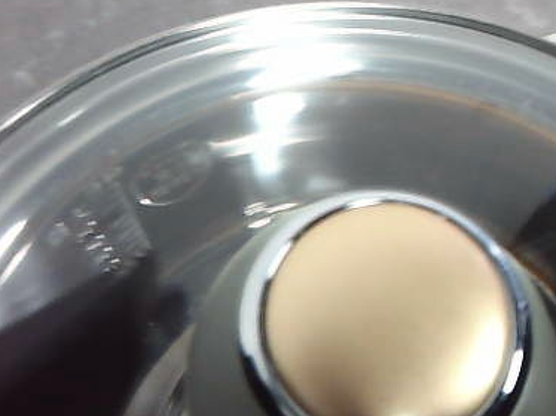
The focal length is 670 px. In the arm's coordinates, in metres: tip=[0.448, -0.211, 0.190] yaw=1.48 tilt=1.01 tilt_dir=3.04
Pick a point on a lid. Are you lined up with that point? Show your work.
Lid: at (156, 161)
Going straight down, the gripper lands at: (360, 269)
Error right in the picture ≈ -0.053 m
Error up in the picture ≈ 0.041 m
Picture right, in the arm's axes = (cos(yaw), sin(yaw)) = (cos(1.48), sin(1.48)) = (0.091, 0.996)
Picture up, in the arm's axes = (-sin(yaw), cos(yaw)) = (-0.996, 0.091)
Move = error right × picture right + error up × picture up = -0.053 × (0.091, 0.996) + 0.041 × (-0.996, 0.091) = (-0.046, -0.049) m
Target = tip + move = (0.448, -0.211) + (-0.046, -0.049) = (0.402, -0.260) m
Distance to move = √((-0.046)² + (-0.049)²) = 0.067 m
Lined up (within 0.02 m)? 0.067 ≥ 0.02, so no
